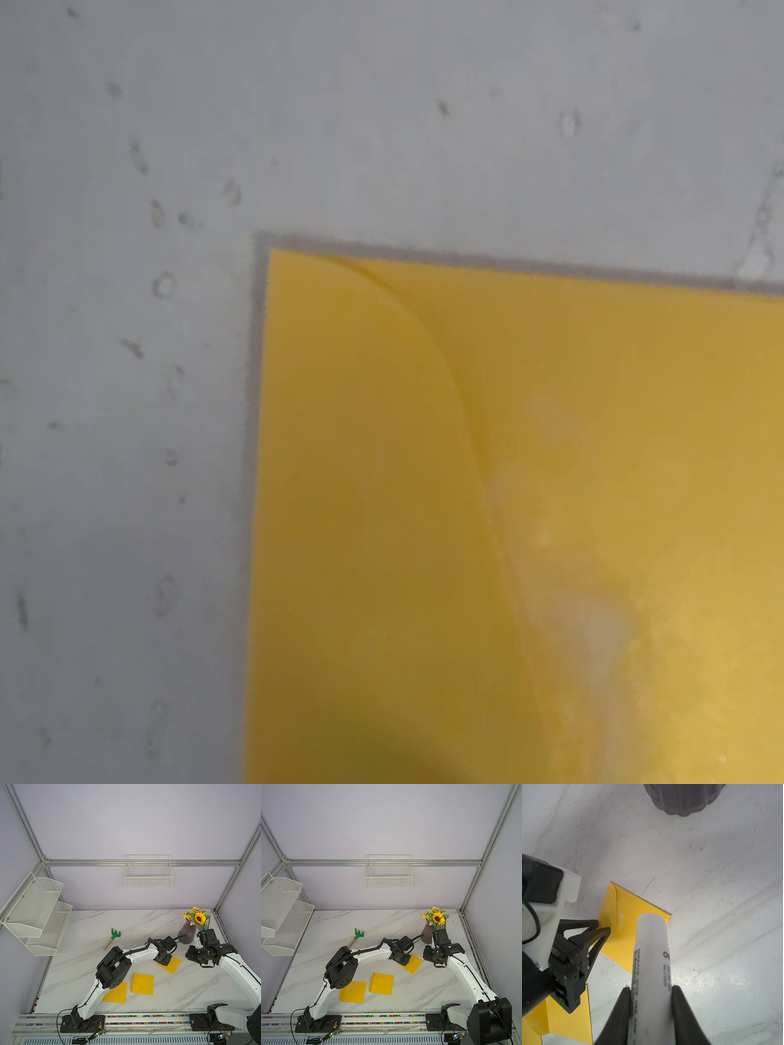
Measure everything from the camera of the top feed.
Input: Need depth of point (428,57) from the camera. Report lengths in centimeters. A rough figure will do.
Output: 9 centimeters.
Input: Estimate how far from the lens point (392,763) is. Report lengths in centimeters. A rough figure will do.
Output: 9 centimeters.
Input: Tell me the distance between point (428,57) and point (636,244). Report lengths in centimeters. A rough figure will do.
Output: 3 centimeters.
Input: how far apart point (159,191) and point (392,763)
Report lengths in centimeters. A rough figure will do.
Output: 7 centimeters.
Input: Depth reading at point (548,770) (centimeters)? A rough figure will do.
Output: 10 centimeters.
Input: Report the depth value at point (111,196). Report lengths in centimeters. A rough figure will do.
Output: 9 centimeters.
